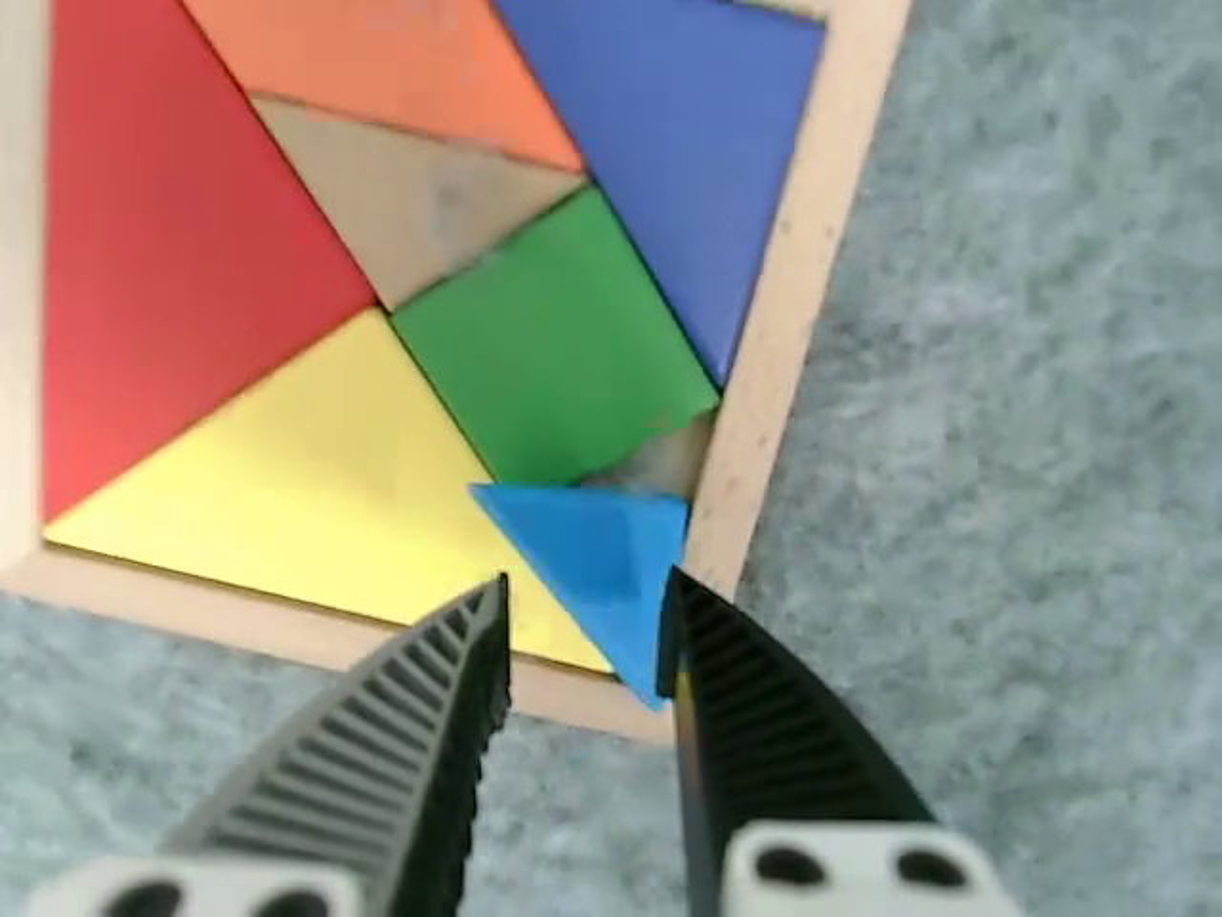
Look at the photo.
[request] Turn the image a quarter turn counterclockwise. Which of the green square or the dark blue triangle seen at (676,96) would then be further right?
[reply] the green square
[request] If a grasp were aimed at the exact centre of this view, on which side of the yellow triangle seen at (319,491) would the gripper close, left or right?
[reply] right
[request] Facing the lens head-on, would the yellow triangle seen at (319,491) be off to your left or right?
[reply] right
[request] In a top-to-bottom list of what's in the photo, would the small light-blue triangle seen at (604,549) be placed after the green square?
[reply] yes
